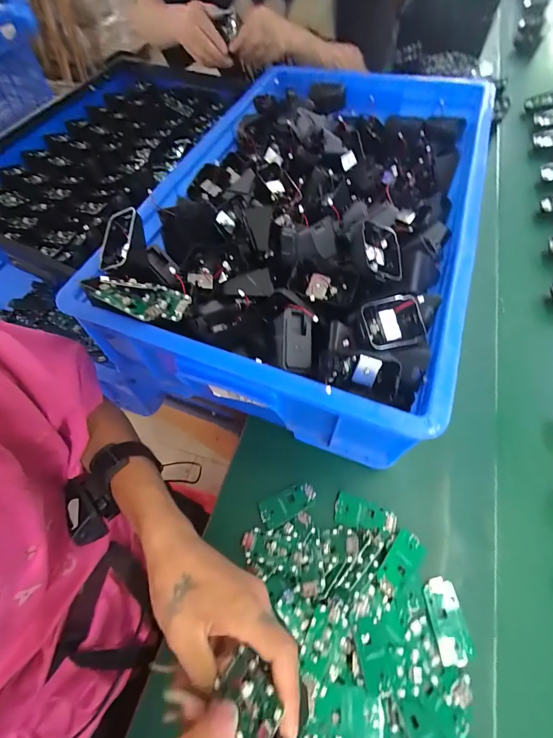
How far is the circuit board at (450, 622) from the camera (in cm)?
32.5
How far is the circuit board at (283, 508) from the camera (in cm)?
38.5
